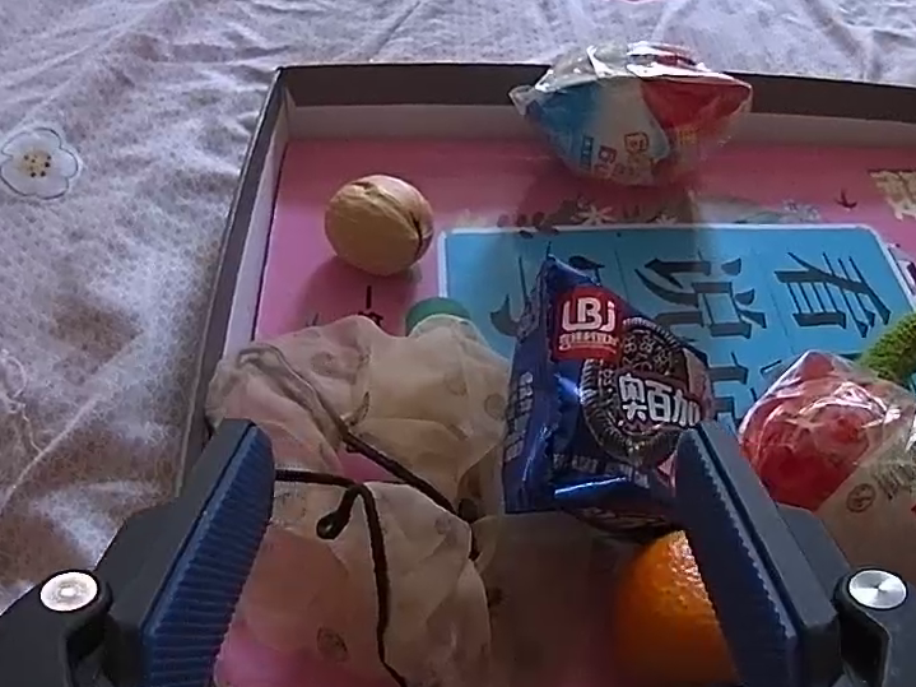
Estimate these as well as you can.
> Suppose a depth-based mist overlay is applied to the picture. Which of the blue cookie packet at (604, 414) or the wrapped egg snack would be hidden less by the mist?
the blue cookie packet
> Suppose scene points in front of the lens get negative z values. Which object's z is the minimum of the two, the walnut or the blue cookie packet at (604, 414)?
the walnut
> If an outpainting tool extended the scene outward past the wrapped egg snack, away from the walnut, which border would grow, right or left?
right
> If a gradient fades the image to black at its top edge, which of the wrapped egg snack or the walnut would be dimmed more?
the wrapped egg snack
